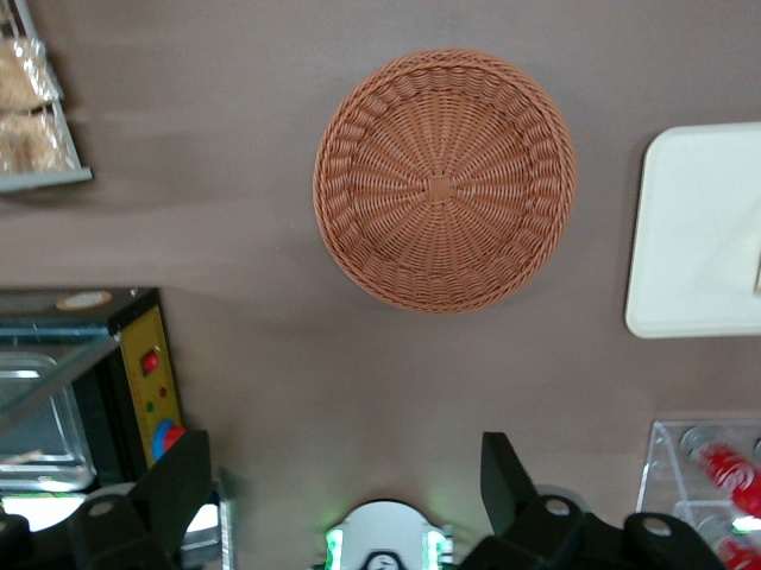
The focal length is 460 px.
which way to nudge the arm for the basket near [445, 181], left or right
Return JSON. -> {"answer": "right"}
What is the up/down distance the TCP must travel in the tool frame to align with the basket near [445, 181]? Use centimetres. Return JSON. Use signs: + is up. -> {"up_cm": 11.8}
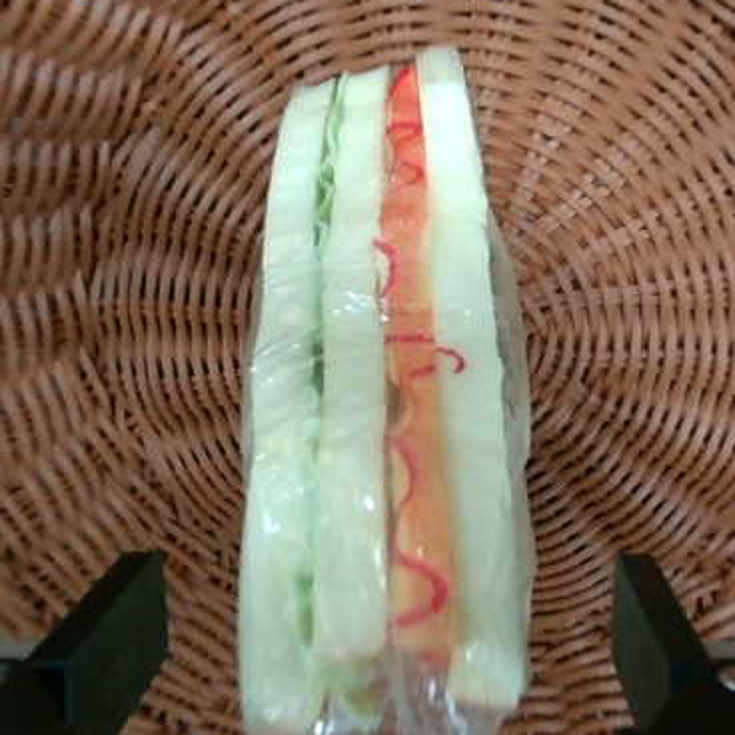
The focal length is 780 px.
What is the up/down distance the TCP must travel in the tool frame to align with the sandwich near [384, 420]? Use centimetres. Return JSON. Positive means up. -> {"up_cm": 3.7}
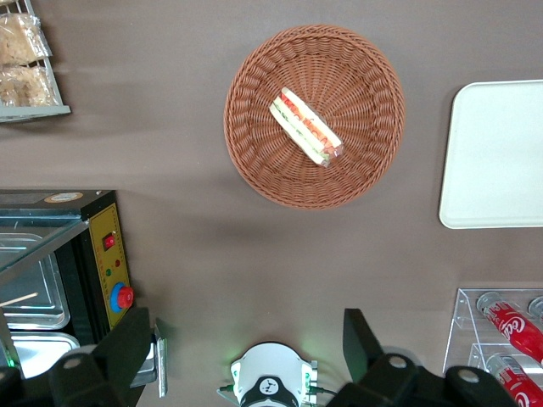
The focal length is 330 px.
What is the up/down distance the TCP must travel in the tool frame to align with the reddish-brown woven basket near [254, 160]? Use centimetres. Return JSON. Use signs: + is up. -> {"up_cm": 6.5}
